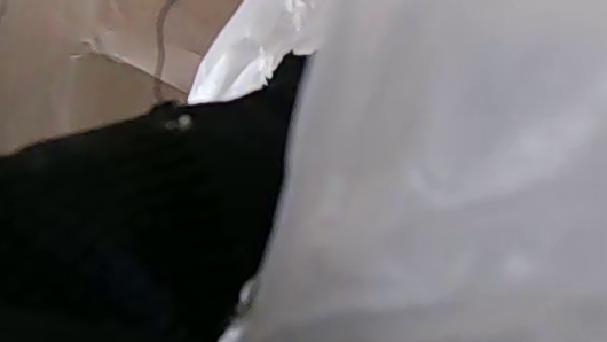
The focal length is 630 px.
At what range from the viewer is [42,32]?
506 mm

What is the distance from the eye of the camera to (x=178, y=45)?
1.568 ft

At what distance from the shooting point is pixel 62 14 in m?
0.500

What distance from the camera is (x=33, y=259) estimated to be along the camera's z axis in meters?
0.063

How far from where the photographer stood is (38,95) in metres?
0.509

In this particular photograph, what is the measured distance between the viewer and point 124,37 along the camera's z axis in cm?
48.7

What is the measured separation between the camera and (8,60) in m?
0.515

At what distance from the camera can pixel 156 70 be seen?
0.482 meters

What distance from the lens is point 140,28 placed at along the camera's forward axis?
48.4 cm
